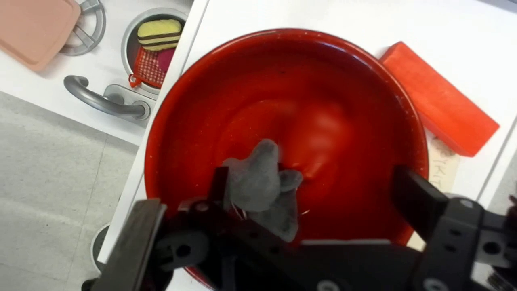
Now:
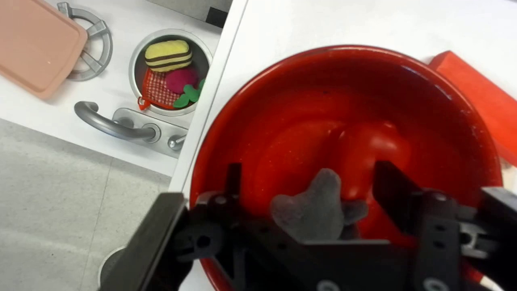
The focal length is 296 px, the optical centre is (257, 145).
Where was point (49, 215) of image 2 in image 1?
[44, 187]
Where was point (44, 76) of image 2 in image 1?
[37, 49]
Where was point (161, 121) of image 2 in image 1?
[151, 99]
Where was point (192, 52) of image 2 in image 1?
hidden
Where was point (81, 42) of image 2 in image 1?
[75, 16]
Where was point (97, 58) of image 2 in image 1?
[90, 33]
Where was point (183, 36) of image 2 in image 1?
[175, 16]
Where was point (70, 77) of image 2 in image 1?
[63, 51]
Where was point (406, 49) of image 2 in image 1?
[364, 38]
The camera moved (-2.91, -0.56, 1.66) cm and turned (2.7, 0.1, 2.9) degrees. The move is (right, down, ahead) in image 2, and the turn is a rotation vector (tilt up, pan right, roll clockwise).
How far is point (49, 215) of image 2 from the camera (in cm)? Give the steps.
In image 1: (44, 187)
Lens distortion: small
Corrected for the turn = (44, 187) rotated by (-2.7, -0.1, -2.9) degrees = (44, 212)
Shift in x = 44 - 49 = -5 px, too small to triangulate
Depth ≈ 105.3 cm
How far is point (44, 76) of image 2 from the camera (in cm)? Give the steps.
In image 1: (37, 49)
Lens distortion: small
Corrected for the turn = (37, 49) rotated by (-2.7, -0.1, -2.9) degrees = (35, 75)
Shift in x = 35 - 44 = -9 px, too small to triangulate
Depth ≈ 54.5 cm
